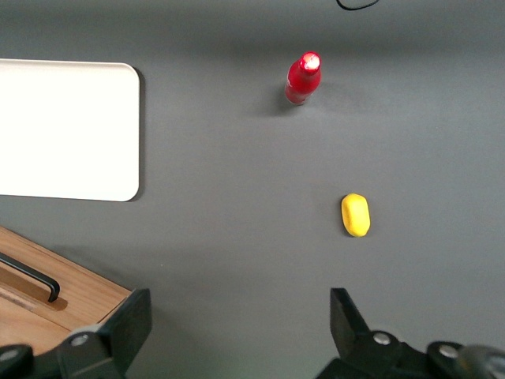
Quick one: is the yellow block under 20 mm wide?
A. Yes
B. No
B
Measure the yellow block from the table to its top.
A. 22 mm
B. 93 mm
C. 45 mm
C
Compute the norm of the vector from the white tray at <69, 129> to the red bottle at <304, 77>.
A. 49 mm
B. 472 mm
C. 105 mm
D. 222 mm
B
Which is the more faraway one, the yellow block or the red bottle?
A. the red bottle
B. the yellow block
B
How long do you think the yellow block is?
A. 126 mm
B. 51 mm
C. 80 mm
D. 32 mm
C
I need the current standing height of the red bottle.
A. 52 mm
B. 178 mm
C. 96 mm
B
